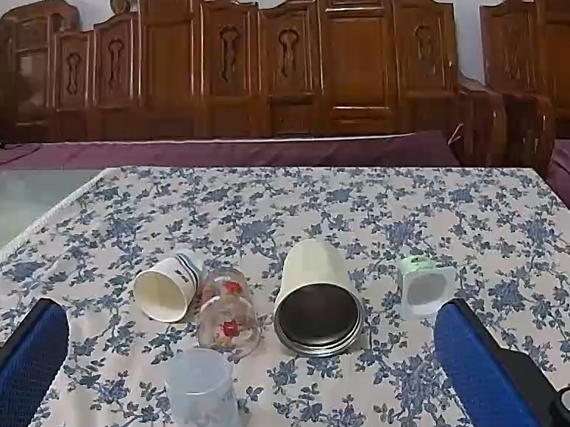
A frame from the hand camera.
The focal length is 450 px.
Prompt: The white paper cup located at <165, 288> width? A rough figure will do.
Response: 9 cm

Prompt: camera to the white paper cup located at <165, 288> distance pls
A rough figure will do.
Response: 51 cm

